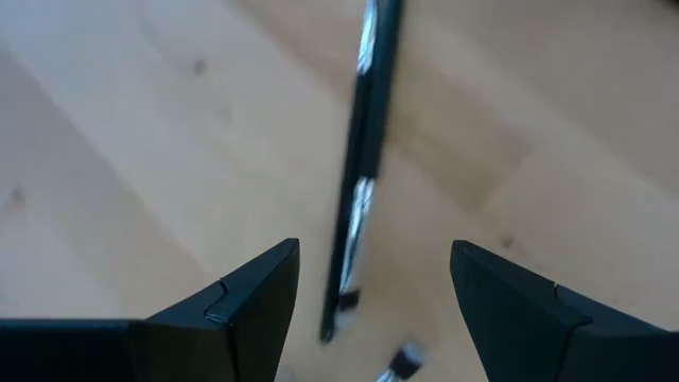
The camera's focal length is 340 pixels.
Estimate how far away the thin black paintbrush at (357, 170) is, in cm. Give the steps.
Actual span ≈ 1.3 cm
Edges: (344, 168), (376, 173)
Span in pixels = √((376 − 344)² + (173 − 168)²) = 32 px
Distance = focal length × actual span ÷ span in pixels = 340 × 1.3 ÷ 32 = 13.8 cm
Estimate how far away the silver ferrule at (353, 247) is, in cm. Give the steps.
Actual span ≈ 4.5 cm
Edges: (347, 291), (365, 178)
Span in pixels = √((365 − 347)² + (291 − 178)²) = 114 px
Distance = focal length × actual span ÷ span in pixels = 340 × 4.5 ÷ 114 = 13.4 cm
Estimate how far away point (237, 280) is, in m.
0.07
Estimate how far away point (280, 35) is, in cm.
14.3
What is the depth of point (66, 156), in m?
0.17
